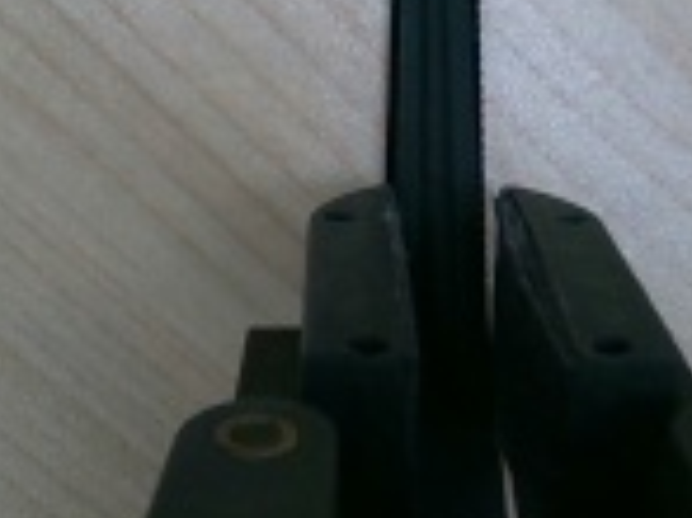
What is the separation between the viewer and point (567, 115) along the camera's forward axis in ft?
0.37

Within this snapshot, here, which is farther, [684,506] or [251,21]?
[251,21]

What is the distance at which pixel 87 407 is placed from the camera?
11.4 cm

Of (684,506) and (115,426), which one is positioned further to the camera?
(115,426)

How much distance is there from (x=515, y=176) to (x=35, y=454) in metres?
0.06

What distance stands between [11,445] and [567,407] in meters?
0.07

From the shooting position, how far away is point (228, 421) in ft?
0.23

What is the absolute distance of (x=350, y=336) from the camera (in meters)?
0.07

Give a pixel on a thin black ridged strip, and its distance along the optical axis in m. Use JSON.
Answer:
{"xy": [440, 68], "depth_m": 0.106}

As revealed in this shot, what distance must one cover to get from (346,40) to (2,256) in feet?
0.14

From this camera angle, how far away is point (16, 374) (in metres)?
0.11

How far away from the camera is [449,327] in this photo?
0.310 ft

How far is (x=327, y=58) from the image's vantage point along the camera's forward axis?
0.11m

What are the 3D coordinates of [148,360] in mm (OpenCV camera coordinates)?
(-22, 11, 113)

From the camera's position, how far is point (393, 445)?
0.07 m

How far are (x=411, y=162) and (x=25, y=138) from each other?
0.136 ft

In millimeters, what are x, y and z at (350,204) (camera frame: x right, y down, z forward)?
(1, -5, 101)
